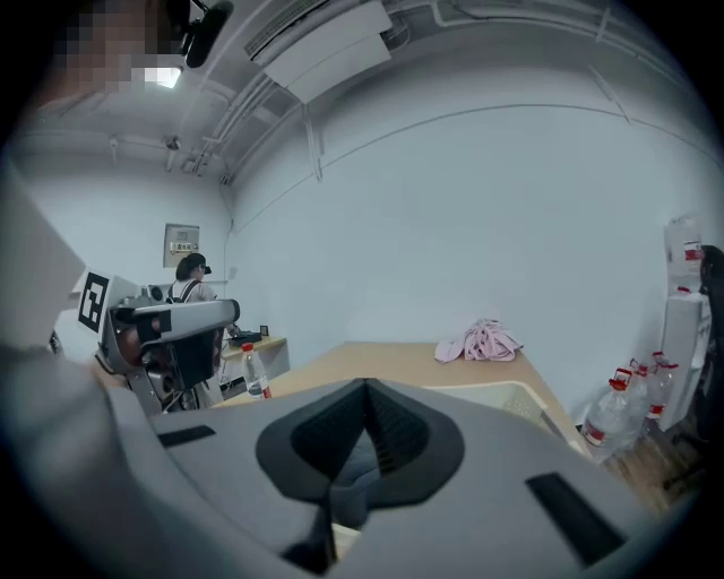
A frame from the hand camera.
### How far does the camera sit from the surface at x=221, y=274?
[a] 356 centimeters
[b] 106 centimeters
[c] 652 centimeters
[d] 195 centimeters
d

### How far back from the lens is the surface at x=491, y=363?
[a] 98 centimeters
[b] 181 centimeters
[c] 335 centimeters
[d] 53 centimeters
d

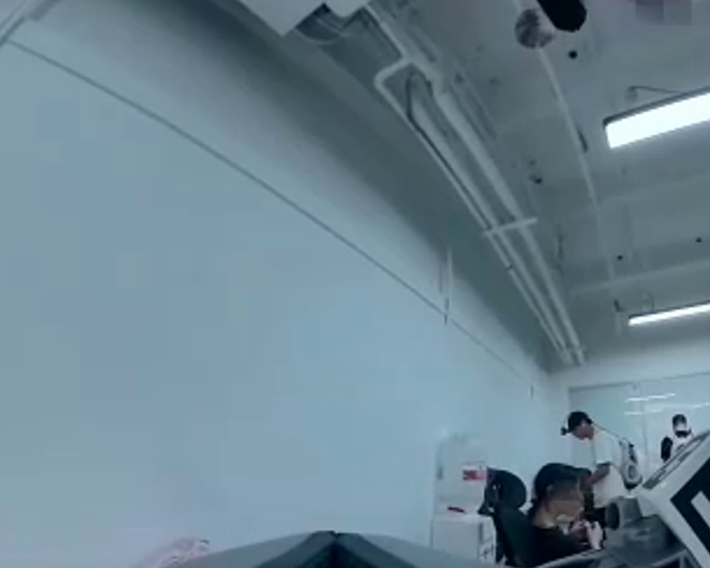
### How far does the camera sit from the surface at x=275, y=108?
[a] 363 centimeters
[b] 166 centimeters
[c] 797 centimeters
[d] 1750 centimeters
b

### How far back from the lens is the surface at x=57, y=415?
[a] 65 centimeters
[b] 121 centimeters
a

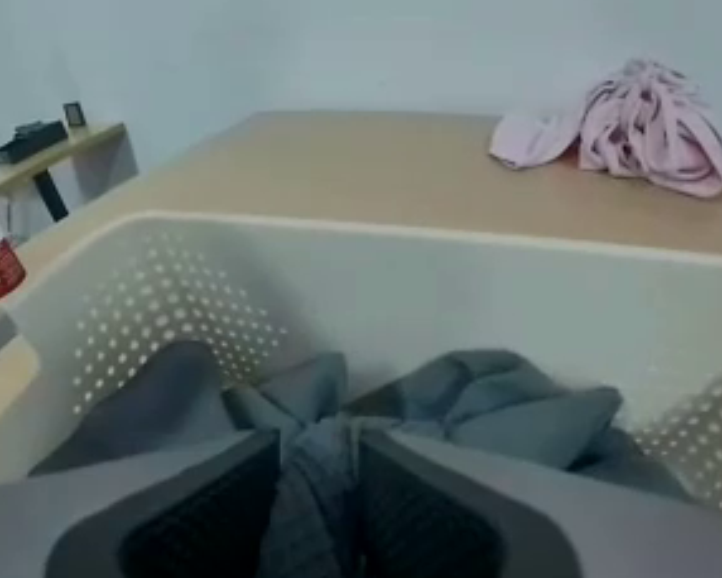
### How far does the camera sit from the surface at x=622, y=175?
[a] 46 centimeters
[b] 161 centimeters
[c] 86 centimeters
a

### How far back from the lens is the surface at x=140, y=23?
[a] 91 centimeters
[b] 181 centimeters
[c] 64 centimeters
[d] 128 centimeters
a

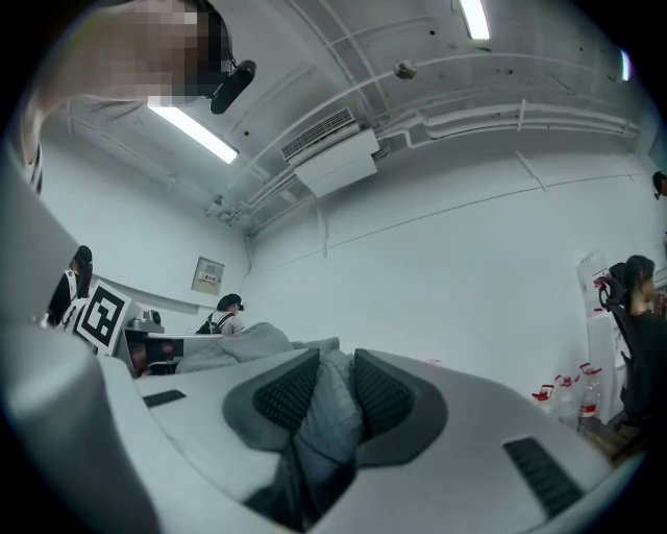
### How far does the camera sit from the surface at x=197, y=196?
[a] 206 centimeters
[b] 442 centimeters
a

### How far back from the lens is the surface at x=361, y=316?
[a] 75 centimeters
[b] 146 centimeters
[c] 285 centimeters
b

